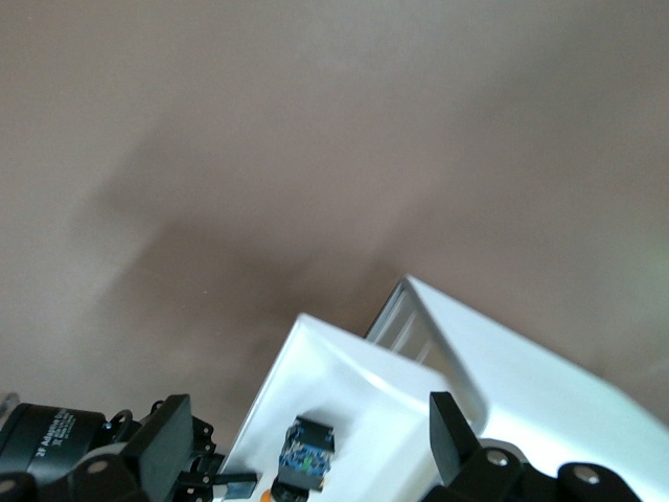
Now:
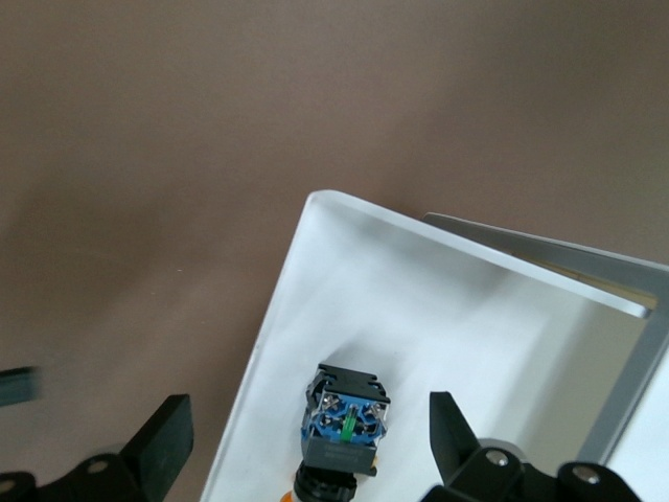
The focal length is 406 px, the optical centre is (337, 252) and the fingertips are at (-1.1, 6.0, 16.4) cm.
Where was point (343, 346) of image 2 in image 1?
[314, 407]
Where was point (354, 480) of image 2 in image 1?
[308, 493]
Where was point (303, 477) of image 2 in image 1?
[276, 486]
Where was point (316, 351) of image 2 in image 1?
[296, 408]
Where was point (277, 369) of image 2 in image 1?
[268, 416]
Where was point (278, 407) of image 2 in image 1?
[268, 438]
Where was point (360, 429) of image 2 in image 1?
[314, 465]
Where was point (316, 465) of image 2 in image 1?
[284, 482]
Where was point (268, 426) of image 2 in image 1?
[260, 448]
